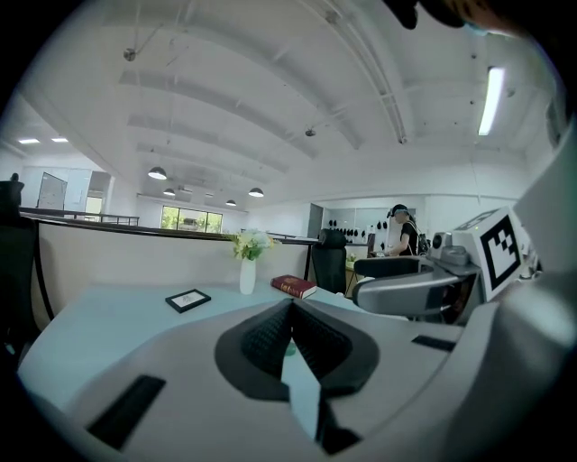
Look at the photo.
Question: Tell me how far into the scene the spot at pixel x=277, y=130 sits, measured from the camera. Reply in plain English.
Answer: Approximately 10 ft.

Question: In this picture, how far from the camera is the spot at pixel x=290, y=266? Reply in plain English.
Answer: It's roughly 3 ft from the lens.

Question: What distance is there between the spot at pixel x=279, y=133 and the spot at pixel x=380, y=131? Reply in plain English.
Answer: Looks like 8 ft.

